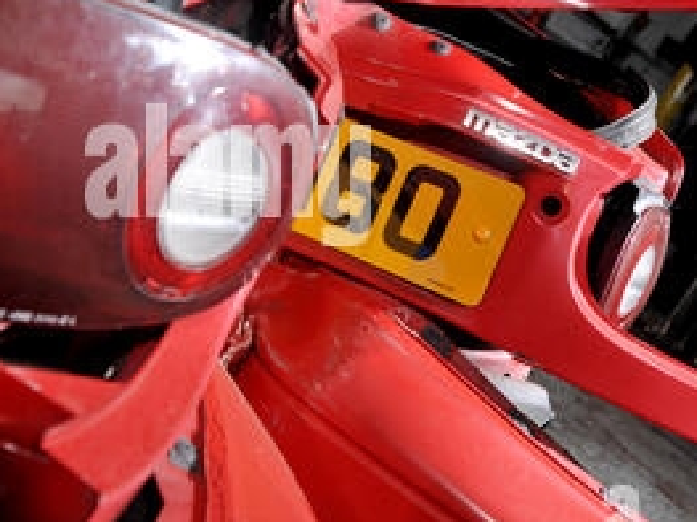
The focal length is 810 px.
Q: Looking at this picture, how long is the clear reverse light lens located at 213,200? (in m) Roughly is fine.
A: 0.08 meters.
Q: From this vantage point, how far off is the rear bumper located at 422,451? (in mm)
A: 612 millimeters.
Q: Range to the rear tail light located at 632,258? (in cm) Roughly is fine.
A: 78 centimeters.
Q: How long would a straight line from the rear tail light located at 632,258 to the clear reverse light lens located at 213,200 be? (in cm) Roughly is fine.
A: 52 centimeters.
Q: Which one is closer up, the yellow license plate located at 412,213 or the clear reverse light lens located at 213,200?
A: The clear reverse light lens.
